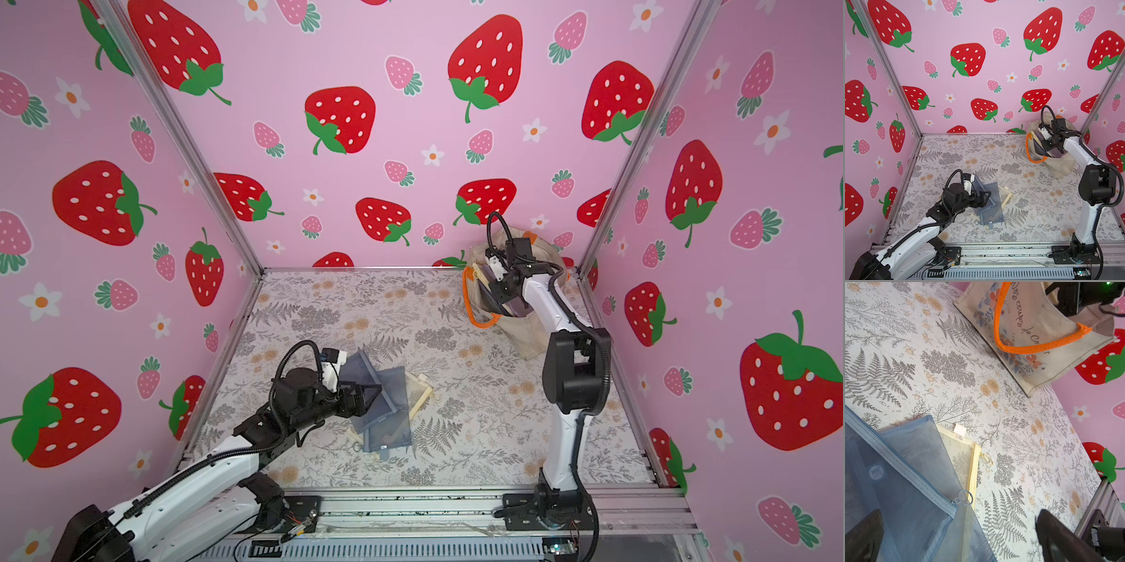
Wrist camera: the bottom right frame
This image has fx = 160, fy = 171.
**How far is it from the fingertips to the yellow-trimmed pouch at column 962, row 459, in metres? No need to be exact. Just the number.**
0.17

